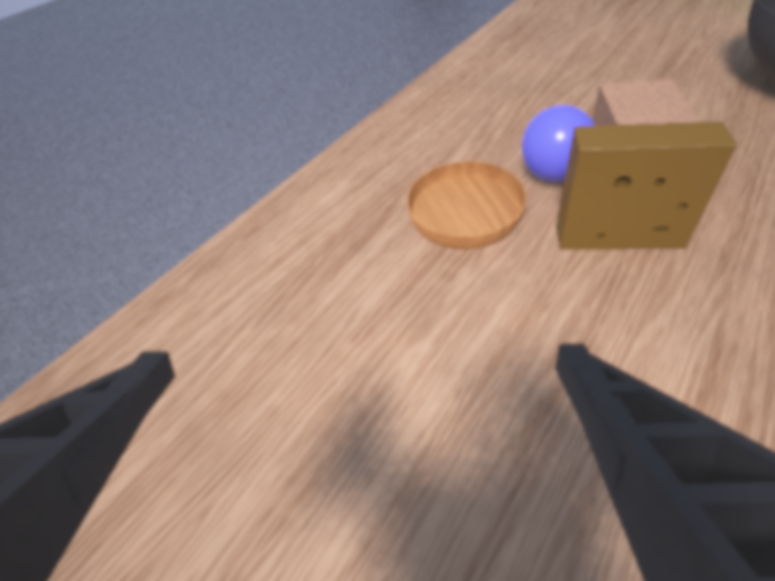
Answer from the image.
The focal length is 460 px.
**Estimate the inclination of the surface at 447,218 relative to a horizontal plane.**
Approximately 0°

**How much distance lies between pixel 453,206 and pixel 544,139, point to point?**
Approximately 8.2 cm

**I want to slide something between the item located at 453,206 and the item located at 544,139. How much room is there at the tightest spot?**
Approximately 1.3 cm

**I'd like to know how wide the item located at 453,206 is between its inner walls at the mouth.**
Approximately 8.8 cm

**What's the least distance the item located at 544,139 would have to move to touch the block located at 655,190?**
Approximately 3.4 cm

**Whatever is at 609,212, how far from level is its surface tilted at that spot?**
Approximately 90°

